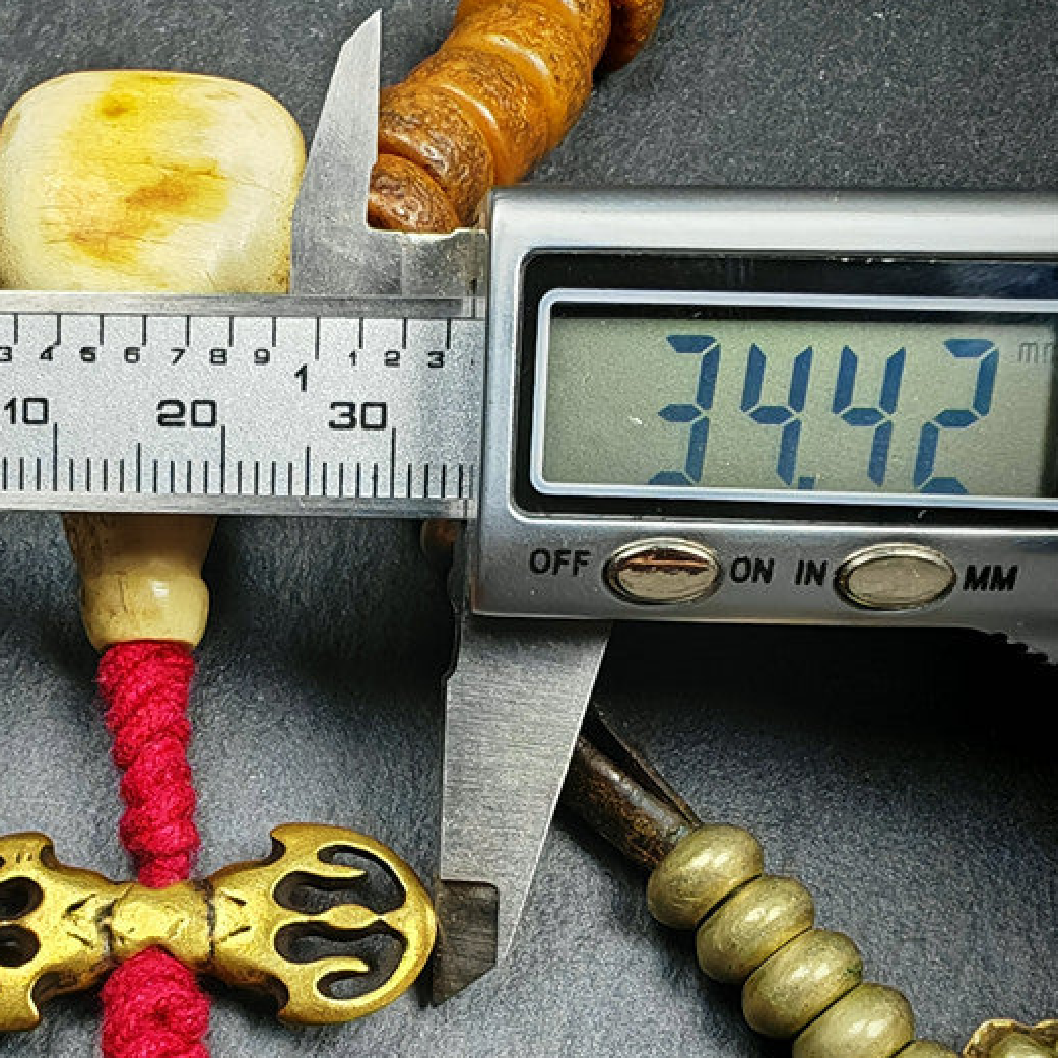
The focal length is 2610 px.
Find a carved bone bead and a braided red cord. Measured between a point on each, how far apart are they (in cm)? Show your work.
Carved bone bead: pixel (151, 236), depth ≈ 16.6 cm
Braided red cord: pixel (153, 977), depth ≈ 16.4 cm
Difference in the image plane ≈ 4.7 cm
Depth difference = 16.6 − 16.4 = 0.2 cm
Total distance = √(difference in the image plane² + depth difference²) = √(4.7² + 0.2²) = 4.7 cm
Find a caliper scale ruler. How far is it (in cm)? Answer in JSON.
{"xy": [114, 405], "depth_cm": 15.9}
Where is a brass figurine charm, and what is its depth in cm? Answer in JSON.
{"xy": [185, 920], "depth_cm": 16.4}
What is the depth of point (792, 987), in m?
0.163
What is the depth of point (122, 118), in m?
0.169
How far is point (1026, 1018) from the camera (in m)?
0.172
